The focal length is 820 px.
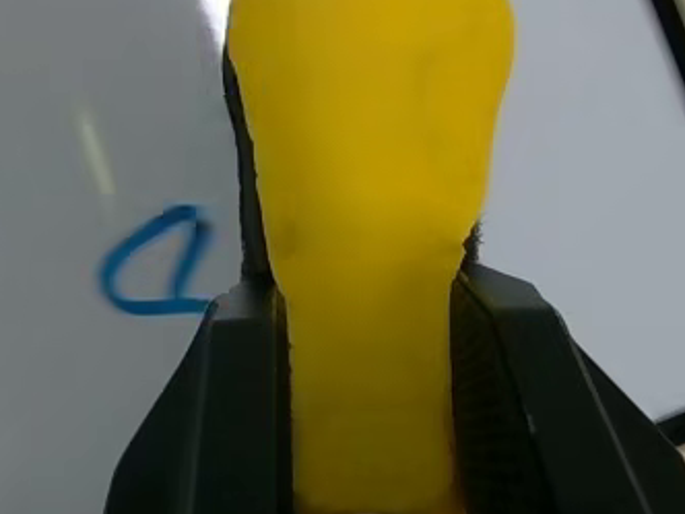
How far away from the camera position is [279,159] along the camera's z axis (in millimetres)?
93

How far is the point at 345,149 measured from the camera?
3.67 inches

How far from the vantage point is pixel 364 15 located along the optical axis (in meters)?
0.10

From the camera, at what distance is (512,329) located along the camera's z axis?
7.8 centimetres

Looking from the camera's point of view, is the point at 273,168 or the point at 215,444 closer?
the point at 215,444

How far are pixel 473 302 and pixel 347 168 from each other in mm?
21

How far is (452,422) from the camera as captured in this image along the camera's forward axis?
9.1 cm

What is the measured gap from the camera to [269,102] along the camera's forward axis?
0.09m

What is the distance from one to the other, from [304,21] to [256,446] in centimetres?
5.1

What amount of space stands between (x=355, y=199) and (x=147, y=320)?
0.05m

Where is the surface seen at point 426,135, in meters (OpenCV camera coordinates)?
(0.010, -0.014, 0.095)

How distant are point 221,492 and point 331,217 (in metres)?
0.04

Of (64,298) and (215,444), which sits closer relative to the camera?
(215,444)

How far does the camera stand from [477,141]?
96mm

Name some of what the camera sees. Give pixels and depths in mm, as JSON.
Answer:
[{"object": "small yellow foam-like eraser block", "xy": [362, 290], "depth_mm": 91}, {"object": "blue drawing", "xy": [153, 261], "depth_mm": 122}]

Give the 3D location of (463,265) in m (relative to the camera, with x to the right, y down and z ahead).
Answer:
(0.014, 0.001, 0.095)

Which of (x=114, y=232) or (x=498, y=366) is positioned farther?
(x=114, y=232)

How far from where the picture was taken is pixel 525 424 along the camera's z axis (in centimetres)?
7.0
